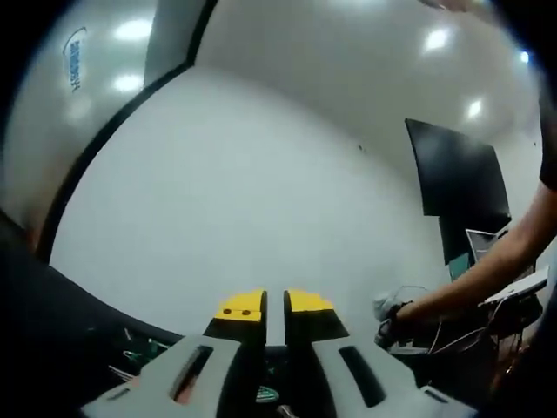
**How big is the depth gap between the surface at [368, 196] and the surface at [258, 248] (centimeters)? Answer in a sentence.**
The surface at [368, 196] is farther from the camera than the surface at [258, 248] by 56.0 centimeters.

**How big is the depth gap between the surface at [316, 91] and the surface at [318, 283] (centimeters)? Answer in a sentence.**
The surface at [316, 91] is farther from the camera than the surface at [318, 283] by 52.7 centimeters.

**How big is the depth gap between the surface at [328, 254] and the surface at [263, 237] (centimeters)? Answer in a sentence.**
The surface at [328, 254] is farther from the camera than the surface at [263, 237] by 12.3 centimeters.

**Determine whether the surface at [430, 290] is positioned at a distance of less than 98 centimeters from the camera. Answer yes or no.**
No

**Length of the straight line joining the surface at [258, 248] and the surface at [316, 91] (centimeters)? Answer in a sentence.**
Taking depth into account, the surface at [258, 248] and the surface at [316, 91] are 132.7 centimeters apart.

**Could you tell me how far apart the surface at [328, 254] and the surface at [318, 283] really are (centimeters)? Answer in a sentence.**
A string stretched from the surface at [328, 254] to the surface at [318, 283] would measure 15.7 centimeters.

